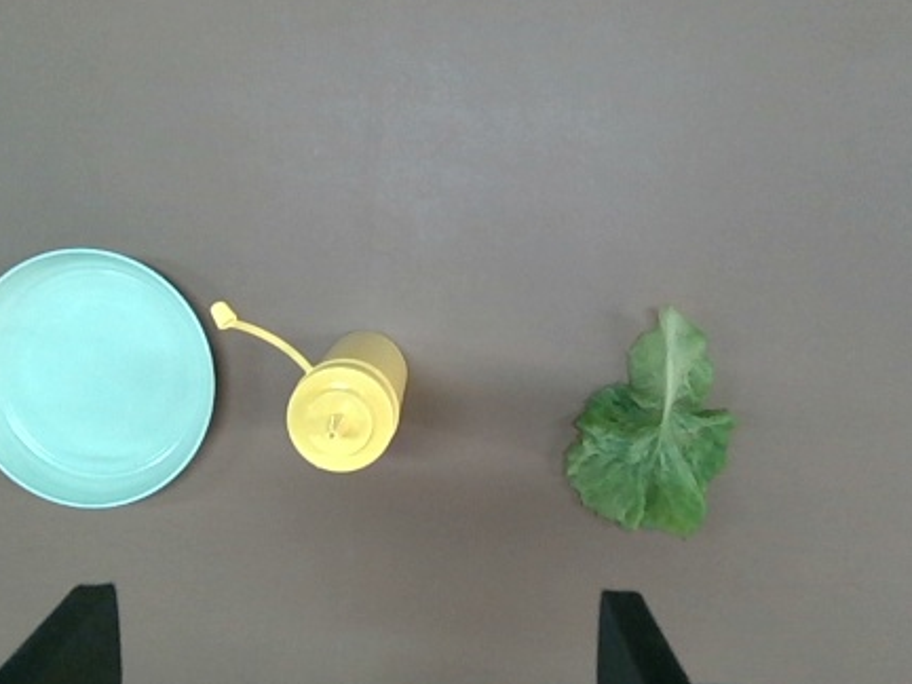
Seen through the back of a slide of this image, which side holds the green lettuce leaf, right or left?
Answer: Left
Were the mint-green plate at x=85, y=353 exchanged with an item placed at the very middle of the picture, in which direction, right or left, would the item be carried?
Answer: Left
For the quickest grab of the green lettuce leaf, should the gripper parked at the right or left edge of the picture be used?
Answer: Right
